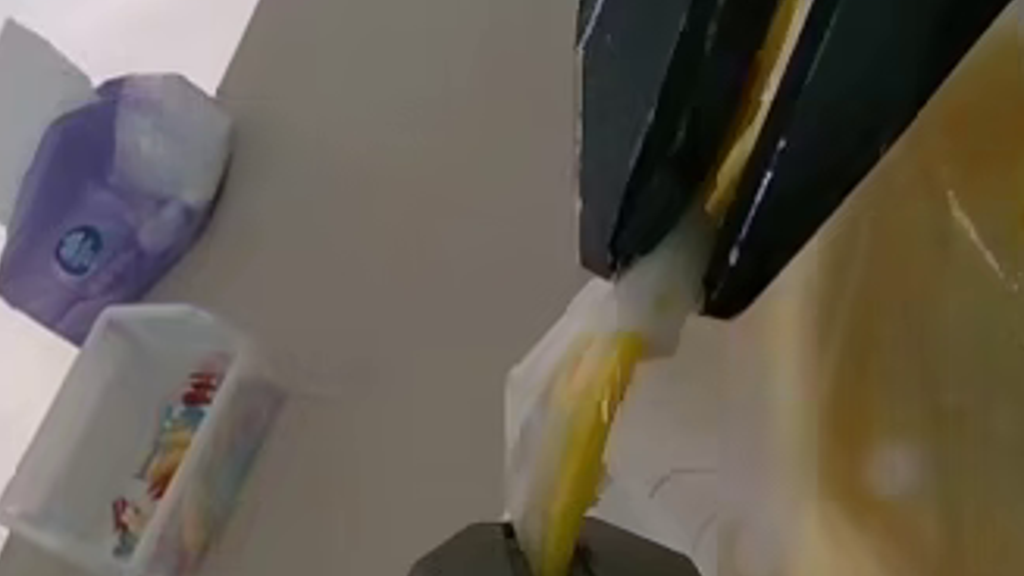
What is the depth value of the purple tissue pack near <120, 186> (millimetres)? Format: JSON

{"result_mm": 620}

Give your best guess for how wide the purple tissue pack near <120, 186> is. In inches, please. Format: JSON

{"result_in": 3.6}

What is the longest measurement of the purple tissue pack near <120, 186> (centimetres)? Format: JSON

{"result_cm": 14.7}

